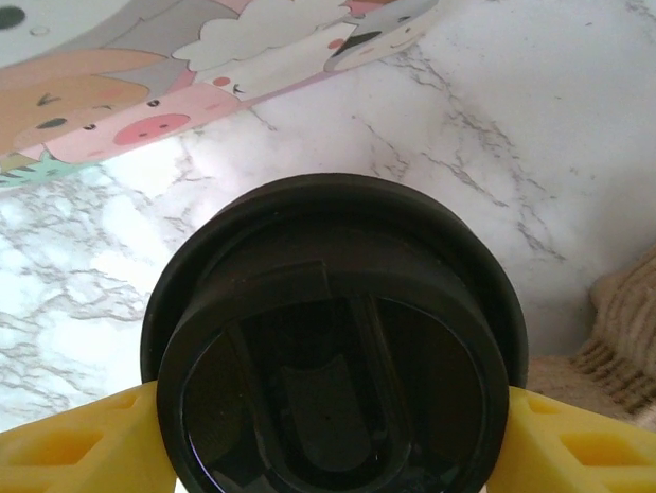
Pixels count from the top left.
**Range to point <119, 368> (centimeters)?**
I'd estimate 21.6 cm.

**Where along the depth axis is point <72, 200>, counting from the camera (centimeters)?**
Roughly 19.8 cm from the viewpoint.

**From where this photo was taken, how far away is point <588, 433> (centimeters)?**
I'd say 7.0 cm.

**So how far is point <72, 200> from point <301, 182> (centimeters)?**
Around 16.0 cm, point to point.

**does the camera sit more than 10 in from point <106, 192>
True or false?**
false

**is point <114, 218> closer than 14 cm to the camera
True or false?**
false

